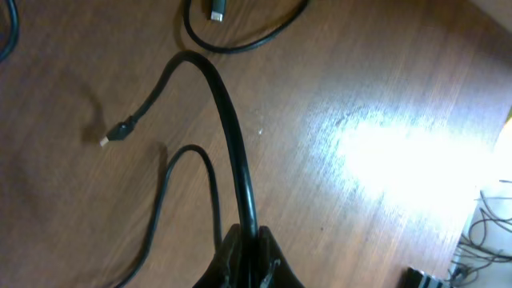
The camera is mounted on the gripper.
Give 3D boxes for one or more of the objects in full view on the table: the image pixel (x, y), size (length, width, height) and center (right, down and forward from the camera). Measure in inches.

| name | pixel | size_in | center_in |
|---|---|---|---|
| black plastic connector | [122, 130] | [1.6, 0.5, 0.8] | [-5.1, -0.4, 9.5] |

